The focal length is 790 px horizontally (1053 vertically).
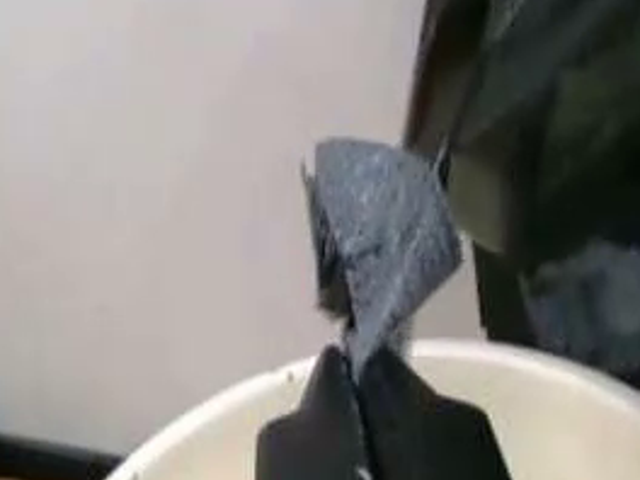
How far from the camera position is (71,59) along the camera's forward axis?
0.661m

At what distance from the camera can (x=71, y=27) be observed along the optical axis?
0.652m

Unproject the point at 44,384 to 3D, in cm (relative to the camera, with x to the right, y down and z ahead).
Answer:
(-29.2, 11.4, 81.1)

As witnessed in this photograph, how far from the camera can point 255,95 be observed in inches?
23.39

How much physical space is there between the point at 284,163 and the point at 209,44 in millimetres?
86

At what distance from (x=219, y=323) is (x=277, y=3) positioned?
215 millimetres

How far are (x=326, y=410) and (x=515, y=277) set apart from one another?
15.27 inches

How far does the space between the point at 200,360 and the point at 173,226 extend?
0.096m

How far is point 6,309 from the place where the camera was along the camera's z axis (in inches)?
31.49

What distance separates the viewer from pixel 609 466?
1.068 ft

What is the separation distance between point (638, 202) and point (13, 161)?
539mm

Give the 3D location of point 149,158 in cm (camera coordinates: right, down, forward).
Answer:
(-14.3, -4.9, 65.7)

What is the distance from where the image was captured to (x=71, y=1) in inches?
25.36

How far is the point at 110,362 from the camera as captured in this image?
2.469 feet

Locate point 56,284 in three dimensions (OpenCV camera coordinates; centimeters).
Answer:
(-25.6, 3.3, 75.2)

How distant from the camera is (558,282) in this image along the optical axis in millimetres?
484

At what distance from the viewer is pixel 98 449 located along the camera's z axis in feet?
2.634
